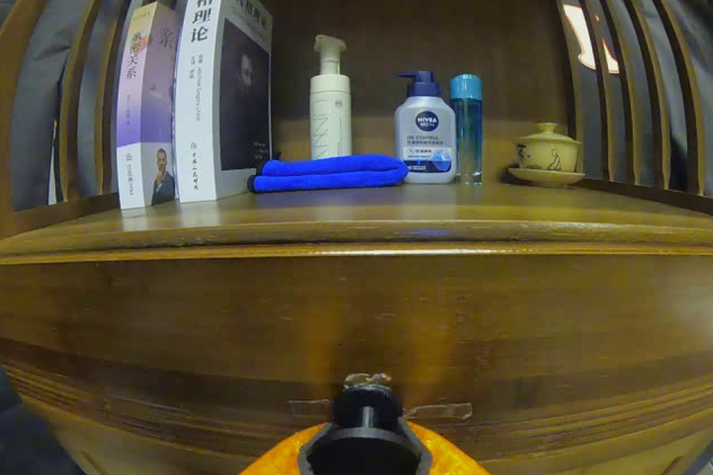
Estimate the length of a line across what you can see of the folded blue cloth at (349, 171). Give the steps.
True size ≈ 13.4 cm
Edge pixels: (254, 177), (408, 168)
Apparent size = √((408 - 254)² + (177 - 168)²) = 154 px
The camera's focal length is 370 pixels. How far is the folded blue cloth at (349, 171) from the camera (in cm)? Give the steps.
Depth = focal length · true size / apparent size = 370 · 13.4 / 154 = 32.2 cm
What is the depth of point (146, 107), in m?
0.237
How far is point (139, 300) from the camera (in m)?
0.141
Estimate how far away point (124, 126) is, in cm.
23.6
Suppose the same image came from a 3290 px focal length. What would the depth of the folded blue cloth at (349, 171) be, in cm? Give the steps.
Depth = focal length · true size / apparent size = 3290 · 13.4 / 154 = 286.3 cm
